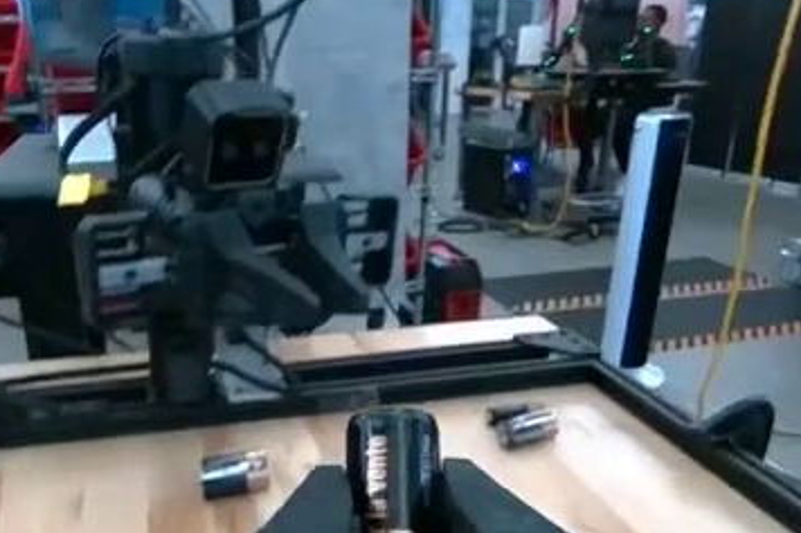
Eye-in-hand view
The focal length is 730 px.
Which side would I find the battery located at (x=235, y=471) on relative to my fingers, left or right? Left
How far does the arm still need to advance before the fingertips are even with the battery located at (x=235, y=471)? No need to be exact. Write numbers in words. Thirty-six centimetres
